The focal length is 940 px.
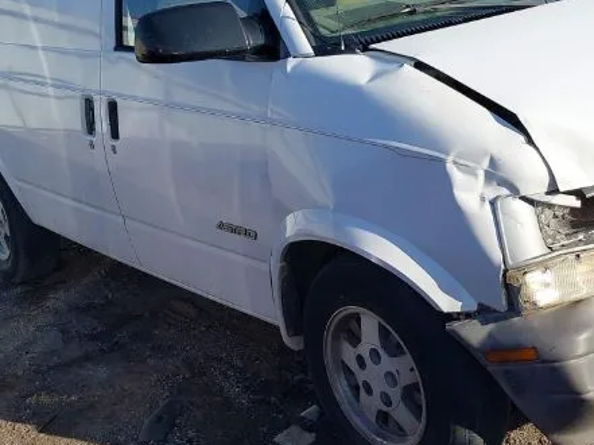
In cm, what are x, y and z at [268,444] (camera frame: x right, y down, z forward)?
(-11, 86, 378)

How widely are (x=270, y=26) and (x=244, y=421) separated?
166 cm

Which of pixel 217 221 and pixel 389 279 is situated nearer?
pixel 389 279

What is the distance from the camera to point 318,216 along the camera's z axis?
3120mm

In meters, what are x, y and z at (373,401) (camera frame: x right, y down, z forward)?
(0.27, 0.62, 3.34)

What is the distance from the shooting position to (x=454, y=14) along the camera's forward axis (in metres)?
3.31

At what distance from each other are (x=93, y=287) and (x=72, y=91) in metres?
1.67

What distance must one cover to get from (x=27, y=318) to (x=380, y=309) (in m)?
3.10

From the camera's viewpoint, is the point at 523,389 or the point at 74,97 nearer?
the point at 523,389

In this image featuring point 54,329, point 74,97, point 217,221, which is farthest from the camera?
point 54,329

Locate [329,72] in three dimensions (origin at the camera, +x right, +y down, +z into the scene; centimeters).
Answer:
(11, -49, 306)

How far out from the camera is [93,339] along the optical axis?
16.7 feet

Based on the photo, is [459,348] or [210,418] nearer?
[459,348]

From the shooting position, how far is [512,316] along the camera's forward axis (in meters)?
2.62

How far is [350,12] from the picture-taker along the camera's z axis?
10.9 ft

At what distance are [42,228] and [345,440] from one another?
114 inches

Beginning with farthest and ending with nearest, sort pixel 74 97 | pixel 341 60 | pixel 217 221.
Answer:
pixel 74 97
pixel 217 221
pixel 341 60

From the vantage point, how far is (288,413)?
398cm

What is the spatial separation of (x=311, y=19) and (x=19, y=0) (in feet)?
7.50

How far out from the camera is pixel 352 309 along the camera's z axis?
10.4 ft

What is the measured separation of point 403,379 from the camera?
3.16 m

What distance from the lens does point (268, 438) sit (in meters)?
3.81

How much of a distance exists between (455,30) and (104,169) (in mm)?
1910
